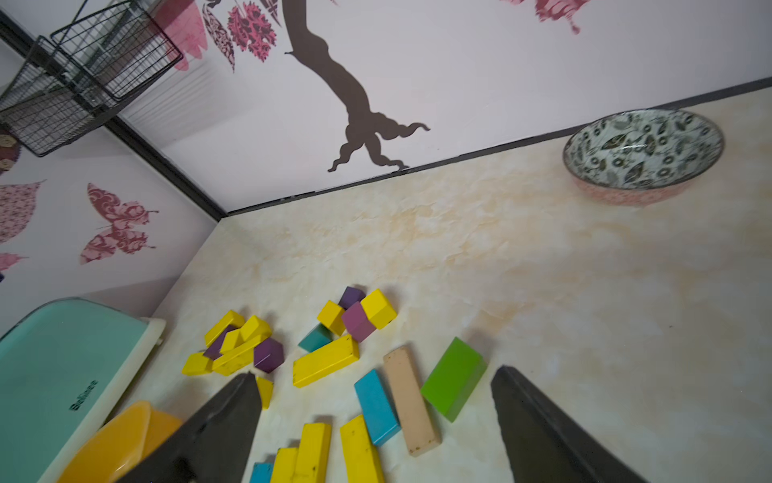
the long yellow bar left-right relation to gripper	Left.
TCP approach distance the long yellow bar	17.7 cm.
